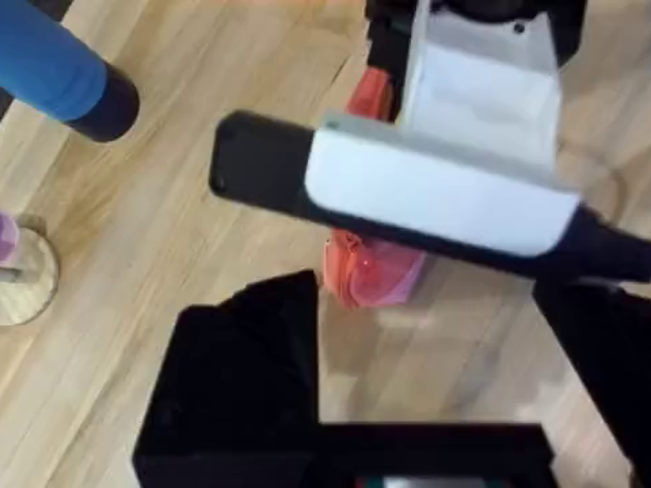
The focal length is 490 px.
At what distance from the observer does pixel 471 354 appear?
0.413 metres

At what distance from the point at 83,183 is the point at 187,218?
0.409 feet

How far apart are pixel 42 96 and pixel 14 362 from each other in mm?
265

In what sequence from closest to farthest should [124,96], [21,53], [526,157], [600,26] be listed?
[526,157]
[21,53]
[600,26]
[124,96]

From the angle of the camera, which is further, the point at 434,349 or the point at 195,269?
the point at 195,269

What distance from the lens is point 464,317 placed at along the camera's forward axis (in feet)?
1.374

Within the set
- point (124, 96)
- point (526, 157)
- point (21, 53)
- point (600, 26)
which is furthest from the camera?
point (124, 96)

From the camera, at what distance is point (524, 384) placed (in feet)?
1.322

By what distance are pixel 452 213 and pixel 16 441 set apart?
50.6 cm

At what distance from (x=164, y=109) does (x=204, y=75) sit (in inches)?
2.08

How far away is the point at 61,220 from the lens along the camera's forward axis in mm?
503

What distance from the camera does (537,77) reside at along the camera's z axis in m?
0.188

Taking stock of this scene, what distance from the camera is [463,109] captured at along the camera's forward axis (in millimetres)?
183

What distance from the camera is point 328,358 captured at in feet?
1.424

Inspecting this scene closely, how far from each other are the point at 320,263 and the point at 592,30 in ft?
1.024

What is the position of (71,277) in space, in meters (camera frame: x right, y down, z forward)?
(-0.256, 0.033, 0.491)

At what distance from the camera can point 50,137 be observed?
1.709 ft

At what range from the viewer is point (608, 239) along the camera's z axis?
0.543 ft

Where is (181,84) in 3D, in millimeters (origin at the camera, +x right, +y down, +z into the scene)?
(-147, -162, 503)

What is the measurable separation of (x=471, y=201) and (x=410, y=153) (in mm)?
25

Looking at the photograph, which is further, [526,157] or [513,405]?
[513,405]

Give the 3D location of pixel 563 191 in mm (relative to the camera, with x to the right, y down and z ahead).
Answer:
(74, -16, 155)

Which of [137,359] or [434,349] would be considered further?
[137,359]
